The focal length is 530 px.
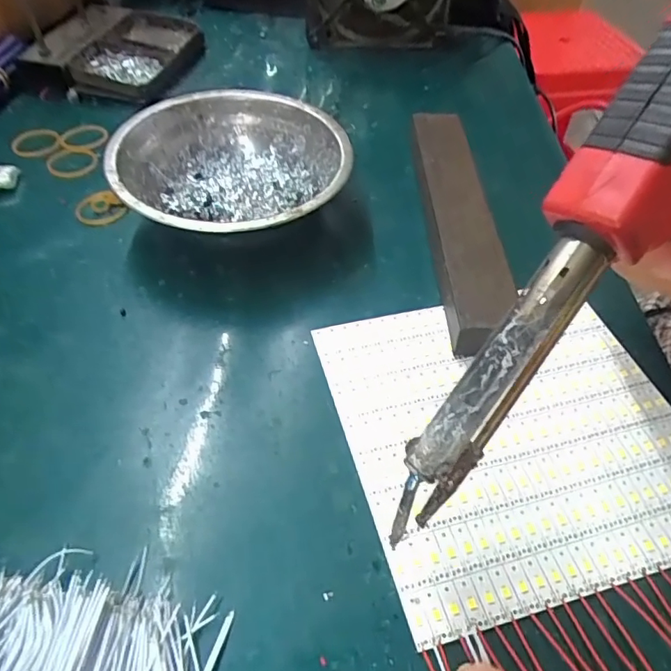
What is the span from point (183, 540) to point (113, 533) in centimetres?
2.6

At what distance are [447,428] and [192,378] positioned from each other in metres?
0.13

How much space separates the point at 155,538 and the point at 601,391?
7.74 inches

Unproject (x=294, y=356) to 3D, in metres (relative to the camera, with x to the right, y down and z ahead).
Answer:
(-0.019, 0.010, 0.248)

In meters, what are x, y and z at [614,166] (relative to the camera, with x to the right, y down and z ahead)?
(0.078, -0.047, 0.148)

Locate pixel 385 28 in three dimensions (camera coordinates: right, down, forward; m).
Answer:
(0.042, -0.256, 0.446)

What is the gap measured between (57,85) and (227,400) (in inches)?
12.39

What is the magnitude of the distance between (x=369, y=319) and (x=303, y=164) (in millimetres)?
124

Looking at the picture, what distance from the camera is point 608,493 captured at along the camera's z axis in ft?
0.68

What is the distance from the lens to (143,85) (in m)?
0.39

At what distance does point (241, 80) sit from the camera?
415mm

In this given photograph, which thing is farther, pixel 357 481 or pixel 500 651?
pixel 357 481

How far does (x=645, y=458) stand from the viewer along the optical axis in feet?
0.71

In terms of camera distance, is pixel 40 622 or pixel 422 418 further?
pixel 422 418

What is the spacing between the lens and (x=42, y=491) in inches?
8.03

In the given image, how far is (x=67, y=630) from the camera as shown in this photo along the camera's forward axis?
0.529ft

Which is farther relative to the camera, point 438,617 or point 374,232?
point 374,232

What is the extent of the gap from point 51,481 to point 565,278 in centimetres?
19.8

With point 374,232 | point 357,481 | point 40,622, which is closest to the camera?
point 40,622

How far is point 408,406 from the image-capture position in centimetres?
23.0

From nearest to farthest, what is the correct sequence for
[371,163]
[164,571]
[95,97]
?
[164,571], [371,163], [95,97]

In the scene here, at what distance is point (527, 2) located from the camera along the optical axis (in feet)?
4.18

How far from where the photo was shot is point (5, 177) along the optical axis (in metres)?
0.32
